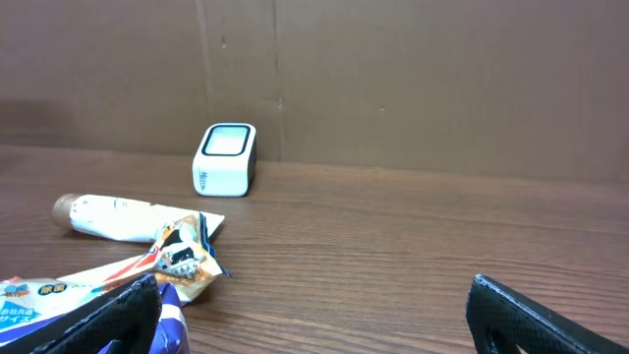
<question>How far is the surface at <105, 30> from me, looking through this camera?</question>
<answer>About 61.5 centimeters.</answer>
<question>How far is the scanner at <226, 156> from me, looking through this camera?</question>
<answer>About 51.5 centimeters.</answer>
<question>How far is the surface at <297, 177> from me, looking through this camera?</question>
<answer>About 59.4 centimeters.</answer>
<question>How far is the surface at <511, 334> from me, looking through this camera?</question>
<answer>About 7.5 centimeters.</answer>
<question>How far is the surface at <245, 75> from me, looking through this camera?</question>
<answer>About 60.4 centimeters.</answer>
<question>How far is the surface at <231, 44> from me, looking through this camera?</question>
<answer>About 58.5 centimeters.</answer>
